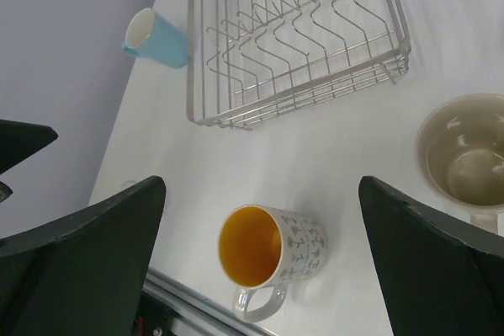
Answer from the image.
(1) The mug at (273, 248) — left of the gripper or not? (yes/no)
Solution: No
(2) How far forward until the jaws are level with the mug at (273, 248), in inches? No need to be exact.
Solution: Roughly 4 inches
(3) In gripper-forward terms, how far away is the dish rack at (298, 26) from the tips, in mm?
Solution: Roughly 410 millimeters
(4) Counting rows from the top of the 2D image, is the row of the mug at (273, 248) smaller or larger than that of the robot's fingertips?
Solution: Larger
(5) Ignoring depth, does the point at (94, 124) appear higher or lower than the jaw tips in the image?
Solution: Higher
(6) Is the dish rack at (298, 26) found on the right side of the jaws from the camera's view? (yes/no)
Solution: Yes
